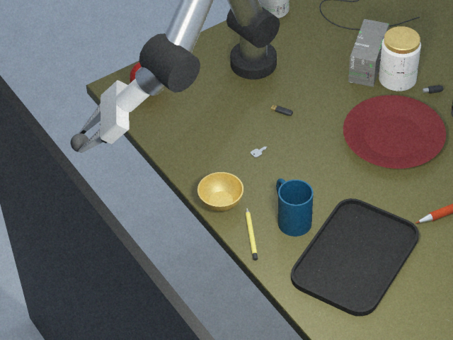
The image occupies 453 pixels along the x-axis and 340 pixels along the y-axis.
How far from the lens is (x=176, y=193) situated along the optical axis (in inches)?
97.93

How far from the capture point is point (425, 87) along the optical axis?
8.722 ft

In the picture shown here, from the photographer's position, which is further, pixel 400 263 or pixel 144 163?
pixel 144 163

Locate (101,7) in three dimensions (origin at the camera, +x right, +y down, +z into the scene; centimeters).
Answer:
(-43.1, -56.1, 401.3)

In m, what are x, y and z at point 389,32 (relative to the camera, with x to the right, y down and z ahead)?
(0.364, -0.306, 2.594)

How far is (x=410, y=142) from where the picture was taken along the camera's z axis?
8.325 feet

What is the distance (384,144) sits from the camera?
2535mm

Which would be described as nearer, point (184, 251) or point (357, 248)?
point (357, 248)

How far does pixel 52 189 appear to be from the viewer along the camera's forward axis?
228.1 cm

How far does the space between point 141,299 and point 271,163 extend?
560 mm

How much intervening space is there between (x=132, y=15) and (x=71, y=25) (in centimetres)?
21.0

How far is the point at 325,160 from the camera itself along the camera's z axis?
2514 millimetres

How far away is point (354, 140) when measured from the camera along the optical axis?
253.2 cm

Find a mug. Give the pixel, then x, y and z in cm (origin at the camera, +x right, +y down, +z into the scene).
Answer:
(294, 207), at (13.6, 7.4, 230.7)

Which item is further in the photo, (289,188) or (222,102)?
(222,102)

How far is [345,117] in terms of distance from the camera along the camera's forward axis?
2.570 m

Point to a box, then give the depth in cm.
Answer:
[367, 53], 262.2 cm

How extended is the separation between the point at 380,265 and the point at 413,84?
524 mm

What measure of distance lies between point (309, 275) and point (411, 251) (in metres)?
0.215
